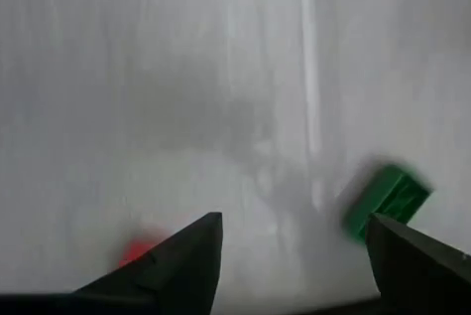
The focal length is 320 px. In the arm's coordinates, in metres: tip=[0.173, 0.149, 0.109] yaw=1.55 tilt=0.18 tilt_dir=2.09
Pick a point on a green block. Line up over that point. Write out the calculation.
Green block: at (387, 201)
Going straight down, the gripper lands at: (258, 151)
Offset right in the picture ≈ 0.096 m
Offset up in the picture ≈ -0.039 m
Picture right, in the arm's axes = (cos(yaw), sin(yaw)) = (cos(1.55), sin(1.55)) = (0.021, 1.000)
Picture up, in the arm's axes = (-sin(yaw), cos(yaw)) = (-1.000, 0.021)
Move = offset right * picture right + offset up * picture up = 0.096 * (0.021, 1.000) + (-0.039) * (-1.000, 0.021) = (0.041, 0.095) m
Target = tip + move = (0.173, 0.149) + (0.041, 0.095) = (0.214, 0.244) m
Length of the move = sqrt(0.041^2 + 0.095^2) = 0.103 m
Lined up before the move (within 0.02 m)? 0.103 >= 0.02, so no
